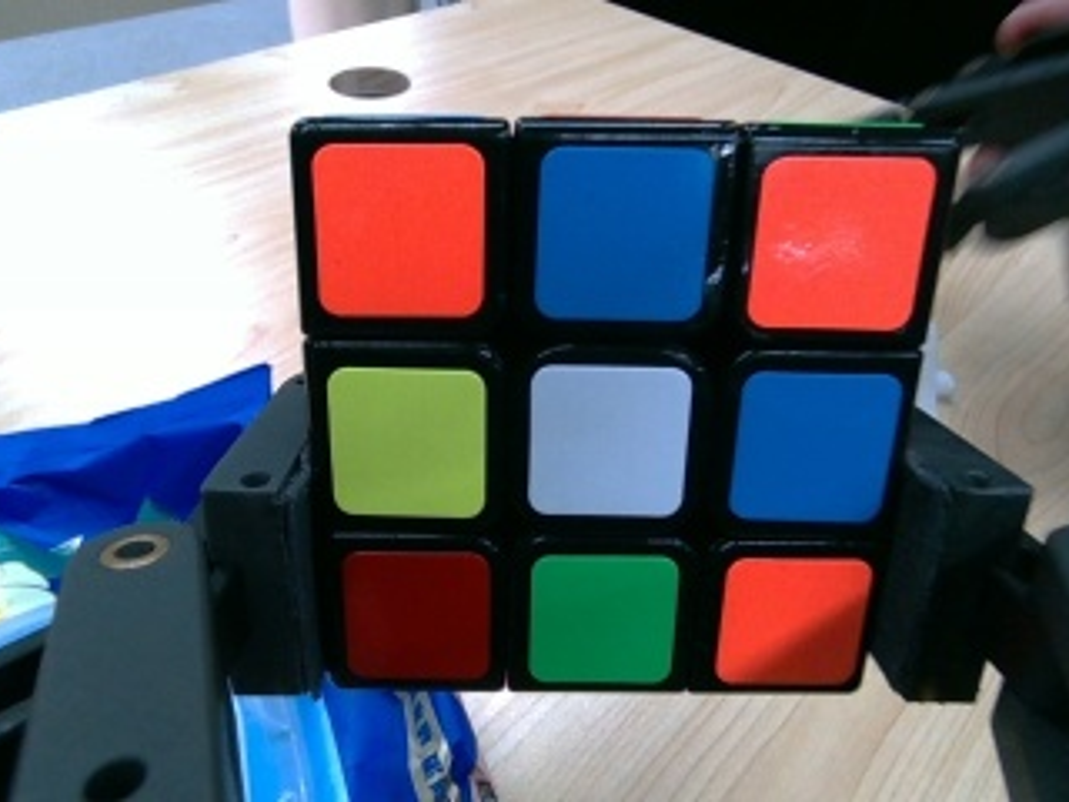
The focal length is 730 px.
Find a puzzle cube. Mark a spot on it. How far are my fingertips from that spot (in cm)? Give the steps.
Where the fingertips would meet: at (565, 442), depth ≈ 11.2 cm
Puzzle cube: at (619, 402), depth ≈ 7.5 cm
Ahead = object depth - fingertip depth = 7.5 - 11.2 = -3.7 cm
Right of the fingertips ≈ 0.2 cm
Down from the fingertips ≈ -0.6 cm
Straight-line distance = √(ahead² + right² + down²) = √((-3.7)² + 0.2² + (-0.6)²) = 3.8 cm
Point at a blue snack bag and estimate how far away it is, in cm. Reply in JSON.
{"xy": [45, 502], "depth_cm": 18.7}
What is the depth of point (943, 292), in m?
0.32
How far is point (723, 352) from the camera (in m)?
0.07
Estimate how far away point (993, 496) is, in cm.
7.1
